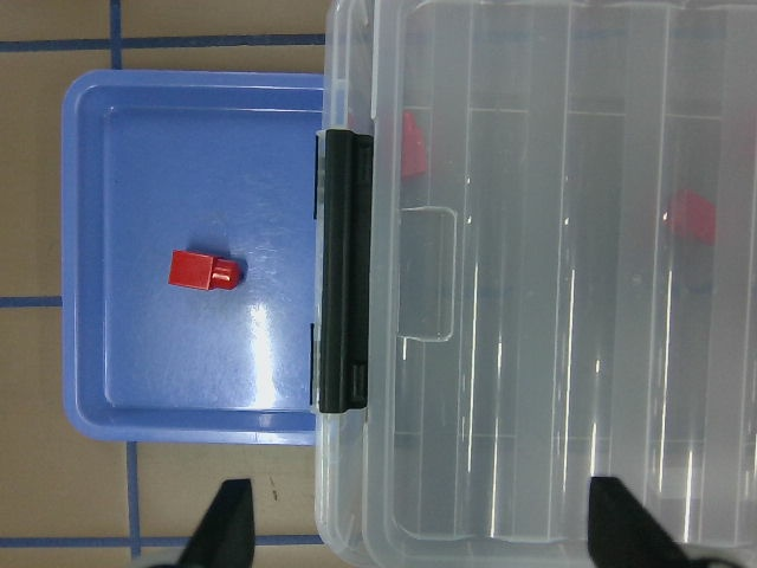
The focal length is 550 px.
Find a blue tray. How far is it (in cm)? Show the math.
Position in the image: (182, 160)
Endpoints: (185, 441), (193, 72)
Size in pixels = √((193 - 185)² + (441 - 72)²) = 369 px
Actual size ≈ 33.4 cm
Depth = focal length · actual size / size in pixels = 550 · 33.4 / 369 = 49.8 cm
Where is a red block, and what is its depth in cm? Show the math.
Position in the image: (195, 271)
Endpoints: (170, 266), (239, 277)
Size in pixels = √((239 - 170)² + (277 - 266)²) = 70 px
Actual size ≈ 6.0 cm
Depth = focal length · actual size / size in pixels = 550 · 6.0 / 70 = 47.1 cm
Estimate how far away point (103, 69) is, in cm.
51.1
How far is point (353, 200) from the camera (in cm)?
34.4
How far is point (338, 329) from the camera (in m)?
0.35
